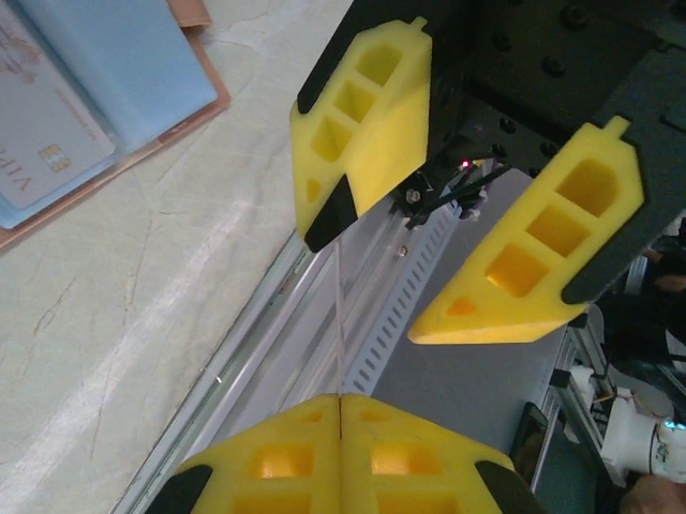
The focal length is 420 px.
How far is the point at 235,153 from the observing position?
0.276 metres

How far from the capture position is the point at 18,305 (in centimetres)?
20.1

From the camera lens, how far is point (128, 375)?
0.237 m

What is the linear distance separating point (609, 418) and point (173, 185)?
93.5 cm

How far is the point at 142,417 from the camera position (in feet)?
0.798

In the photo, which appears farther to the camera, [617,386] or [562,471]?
[617,386]

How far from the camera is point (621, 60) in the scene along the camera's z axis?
0.097 m

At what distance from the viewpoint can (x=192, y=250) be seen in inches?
10.22

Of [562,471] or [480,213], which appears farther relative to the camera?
[562,471]

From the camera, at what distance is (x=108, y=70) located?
21.1 cm

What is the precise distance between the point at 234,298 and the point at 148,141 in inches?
4.33

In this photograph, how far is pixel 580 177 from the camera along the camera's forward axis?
3.62 inches

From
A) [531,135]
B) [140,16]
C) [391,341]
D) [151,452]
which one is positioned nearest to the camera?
[531,135]

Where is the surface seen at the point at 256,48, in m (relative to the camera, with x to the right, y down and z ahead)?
(-0.054, -0.142, 0.283)

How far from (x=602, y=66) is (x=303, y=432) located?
108 millimetres

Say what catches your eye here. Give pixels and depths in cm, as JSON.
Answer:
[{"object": "chip card", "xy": [38, 150], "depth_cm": 19.5}, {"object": "card holder", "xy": [118, 75], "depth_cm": 21.4}]

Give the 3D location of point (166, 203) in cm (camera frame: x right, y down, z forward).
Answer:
(-10.0, -3.2, 24.7)

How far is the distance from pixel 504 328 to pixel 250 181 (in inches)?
8.84
